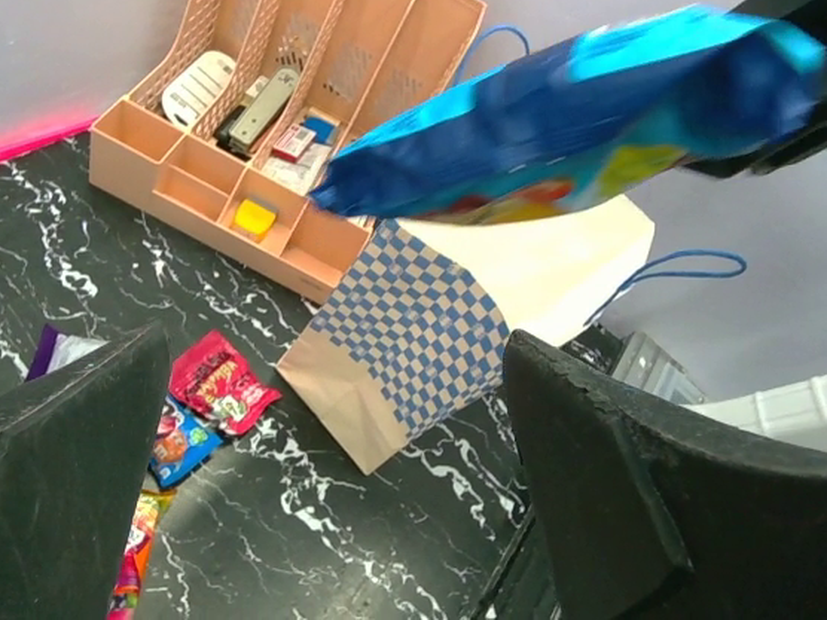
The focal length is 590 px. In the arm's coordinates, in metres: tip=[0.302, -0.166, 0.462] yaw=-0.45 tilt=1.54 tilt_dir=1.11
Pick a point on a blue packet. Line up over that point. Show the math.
Blue packet: pixel (574, 116)
Going straight down, the gripper lands at: (131, 598)
Gap right in the image ≈ 0.071 m
Gap up in the image ≈ 0.082 m
Image right, in the arm's axes = (cos(yaw), sin(yaw)) = (cos(-0.45), sin(-0.45)) = (0.900, -0.435)
Image up, in the arm's axes = (-sin(yaw), cos(yaw)) = (0.435, 0.900)
Move = gap right × image right + gap up × image up = 0.071 × (0.900, -0.435) + 0.082 × (0.435, 0.900) = (0.100, 0.043) m
Goal = tip + move = (0.302, -0.166) + (0.100, 0.043) = (0.402, -0.123) m
Length of the move = √(0.100² + 0.043²) = 0.109 m
Already lined up (within 0.02 m)? 0.109 ≥ 0.02, so no
